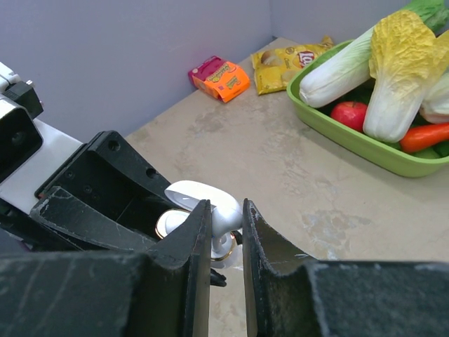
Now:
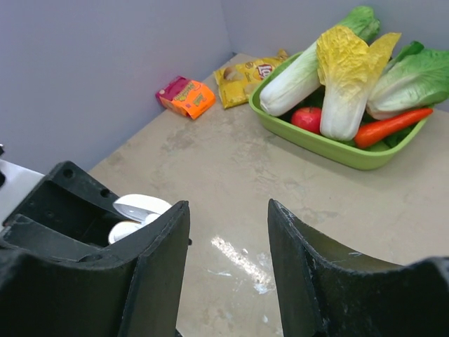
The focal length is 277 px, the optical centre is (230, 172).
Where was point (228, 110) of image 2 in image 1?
[262, 97]
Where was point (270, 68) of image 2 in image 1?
[312, 56]
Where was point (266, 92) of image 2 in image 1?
[308, 80]
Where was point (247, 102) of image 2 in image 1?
[284, 90]
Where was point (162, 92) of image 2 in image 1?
[195, 71]
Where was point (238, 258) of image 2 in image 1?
hidden
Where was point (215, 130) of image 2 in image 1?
[247, 117]
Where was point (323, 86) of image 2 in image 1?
[373, 80]
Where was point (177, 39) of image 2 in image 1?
[217, 16]
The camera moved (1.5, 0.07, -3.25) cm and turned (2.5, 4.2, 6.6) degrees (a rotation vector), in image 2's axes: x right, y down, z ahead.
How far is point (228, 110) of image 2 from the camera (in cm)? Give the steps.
Same point in image 1: (262, 97)
Lens distortion: small
Without the rotation = (262, 97) rotated by (-2.5, -4.2, -6.6) degrees = (233, 108)
Shift in x = 233 - 228 = 5 px, too small to triangulate
Depth: about 77.1 cm
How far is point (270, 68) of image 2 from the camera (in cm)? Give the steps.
Same point in image 1: (312, 56)
Lens distortion: small
Without the rotation = (312, 56) rotated by (-2.5, -4.2, -6.6) degrees = (277, 65)
Shift in x = 277 - 270 = 7 px, too small to triangulate
Depth: about 81.1 cm
